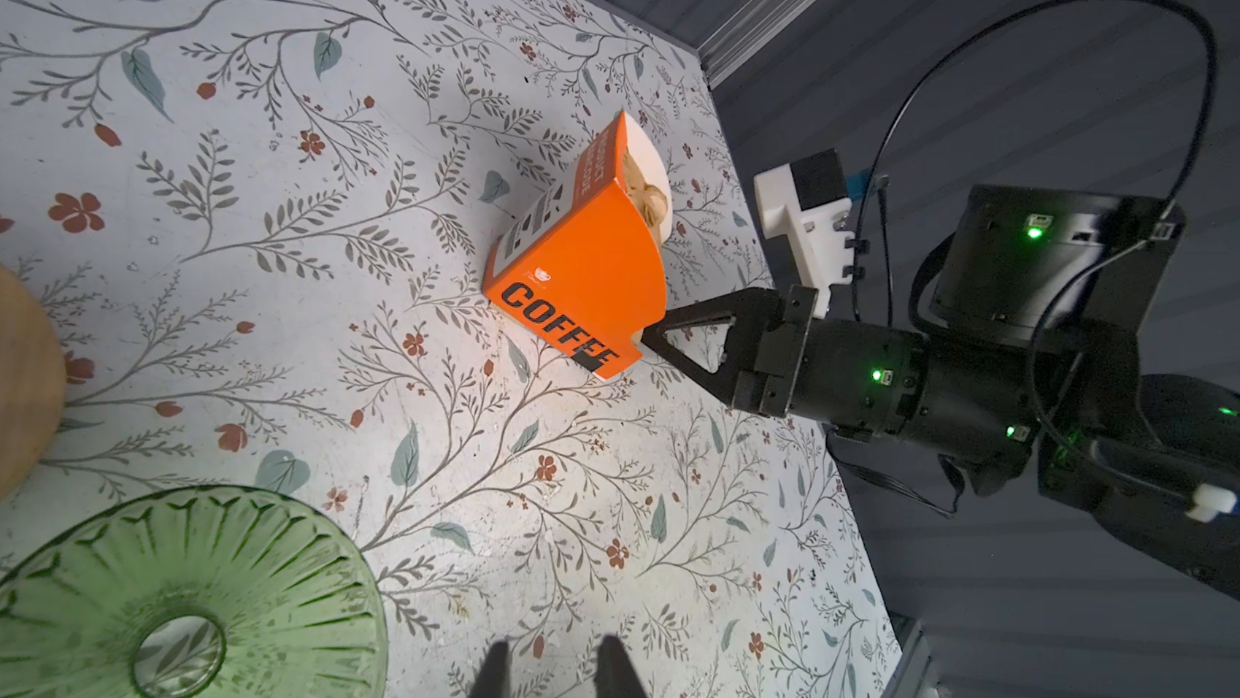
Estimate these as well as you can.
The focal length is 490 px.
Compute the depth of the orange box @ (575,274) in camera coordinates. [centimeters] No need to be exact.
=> 28 centimeters
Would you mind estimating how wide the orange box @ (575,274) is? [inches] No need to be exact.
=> 4 inches
